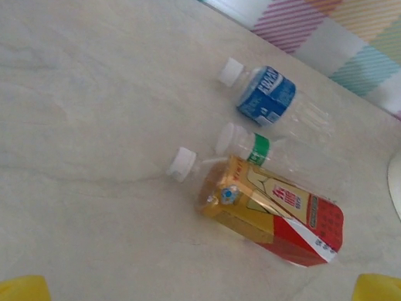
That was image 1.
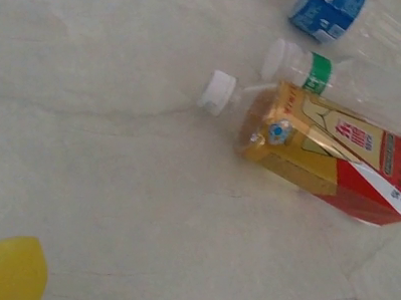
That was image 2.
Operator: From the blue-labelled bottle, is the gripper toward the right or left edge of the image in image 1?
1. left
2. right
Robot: 1
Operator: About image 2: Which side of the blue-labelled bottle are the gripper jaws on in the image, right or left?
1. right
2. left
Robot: 2
